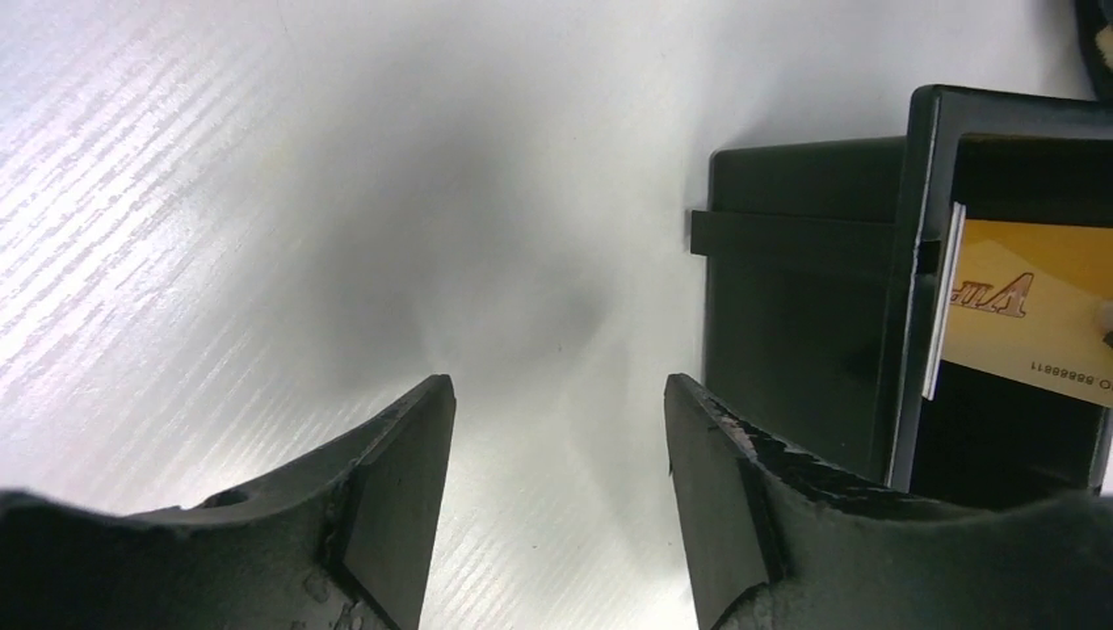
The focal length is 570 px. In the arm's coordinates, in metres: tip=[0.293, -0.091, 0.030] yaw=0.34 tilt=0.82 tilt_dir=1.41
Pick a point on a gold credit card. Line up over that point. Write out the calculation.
Gold credit card: at (1029, 314)
Where the gripper would land: (521, 365)
Error right in the picture ≈ 0.157 m
Error up in the picture ≈ 0.011 m
Picture right, in the arm's axes = (cos(yaw), sin(yaw)) = (cos(0.34), sin(0.34)) = (0.943, 0.333)
Picture up, in the arm's axes = (-sin(yaw), cos(yaw)) = (-0.333, 0.943)
Move = error right * picture right + error up * picture up = 0.157 * (0.943, 0.333) + 0.011 * (-0.333, 0.943) = (0.144, 0.063) m
Goal = tip + move = (0.293, -0.091) + (0.144, 0.063) = (0.437, -0.028) m
Distance to move = sqrt(0.144^2 + 0.063^2) = 0.157 m
Lined up already (within 0.02 m)? 0.157 >= 0.02, so no
